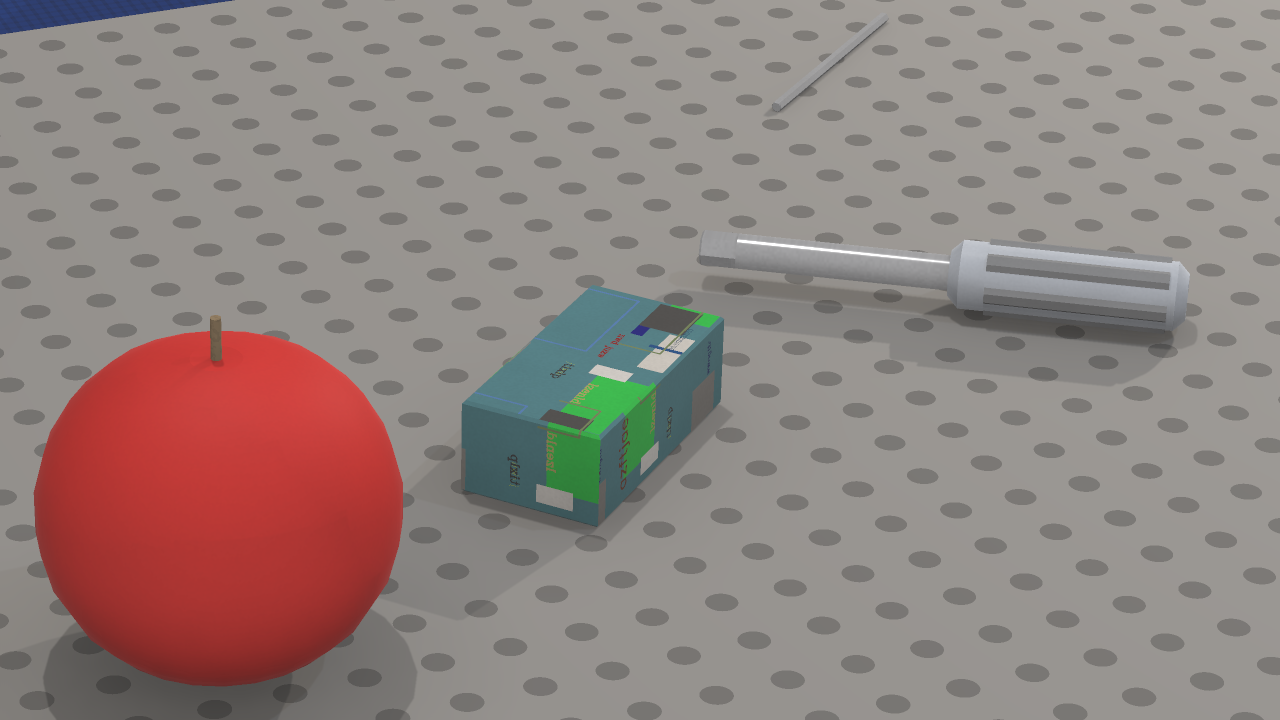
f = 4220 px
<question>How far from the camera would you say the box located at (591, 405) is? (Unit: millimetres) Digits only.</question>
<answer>1024</answer>
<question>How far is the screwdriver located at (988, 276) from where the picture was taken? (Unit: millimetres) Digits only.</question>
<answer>1115</answer>
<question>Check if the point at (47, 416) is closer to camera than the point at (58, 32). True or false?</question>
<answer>true</answer>
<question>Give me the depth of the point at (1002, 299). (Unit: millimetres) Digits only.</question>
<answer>1115</answer>
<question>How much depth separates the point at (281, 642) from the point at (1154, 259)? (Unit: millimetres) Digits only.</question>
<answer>188</answer>
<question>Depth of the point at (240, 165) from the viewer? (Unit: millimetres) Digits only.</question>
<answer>1193</answer>
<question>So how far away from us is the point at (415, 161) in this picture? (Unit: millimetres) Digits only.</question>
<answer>1199</answer>
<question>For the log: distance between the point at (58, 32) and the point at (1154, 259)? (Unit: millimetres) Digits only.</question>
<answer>354</answer>
